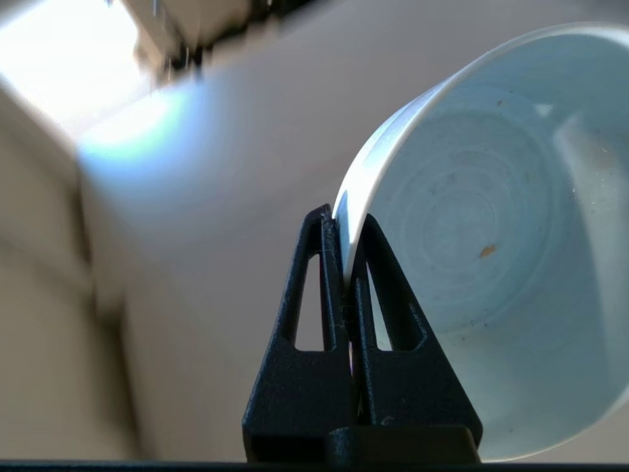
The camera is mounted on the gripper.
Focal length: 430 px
Estimate depth: the point at (276, 143). Measure in millimeters.
Answer:
540 millimeters.
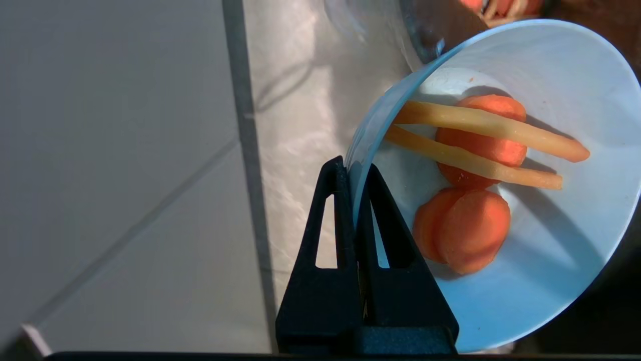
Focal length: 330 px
Estimate depth: the point at (159, 159). Measure in millimeters.
Answer:
311 millimeters.
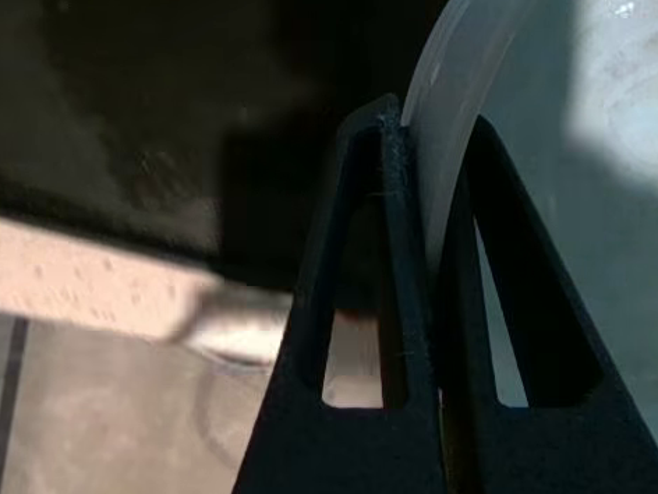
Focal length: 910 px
Estimate depth: the point at (28, 380). Measure in millimeters.
Answer:
1227 millimeters.
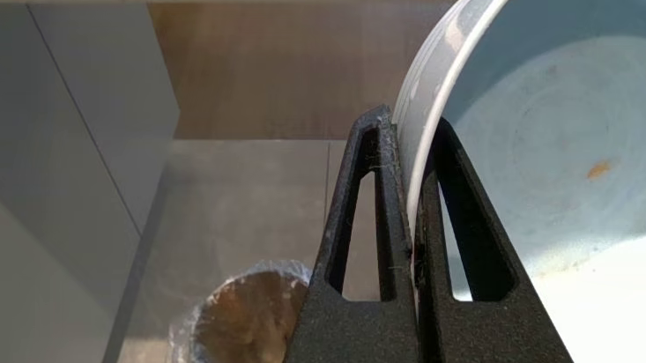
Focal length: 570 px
Estimate depth: the point at (191, 239). Measure in millimeters.
Answer:
1275 millimeters.
